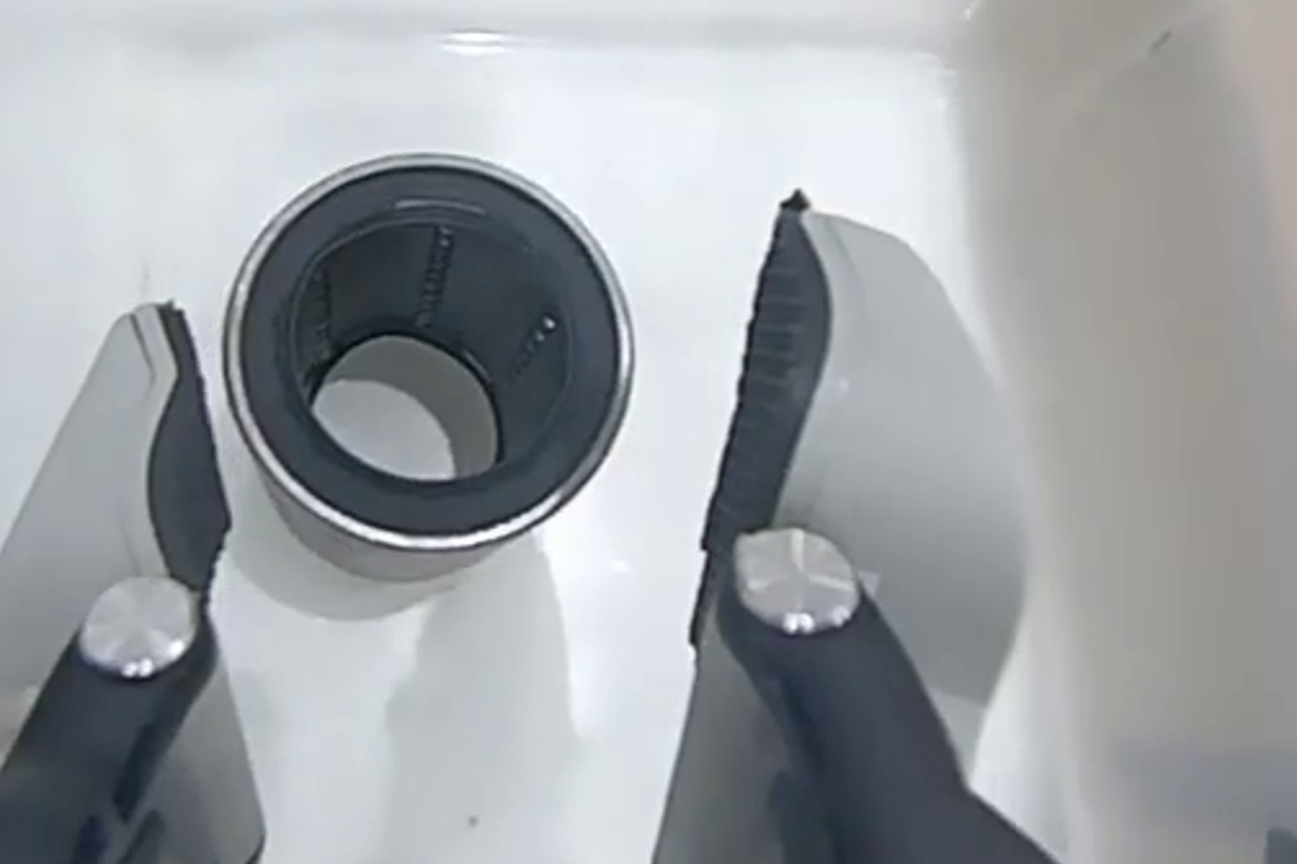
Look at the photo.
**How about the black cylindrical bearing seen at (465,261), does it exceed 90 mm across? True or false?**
False

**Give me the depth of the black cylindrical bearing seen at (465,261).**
~17.4 cm

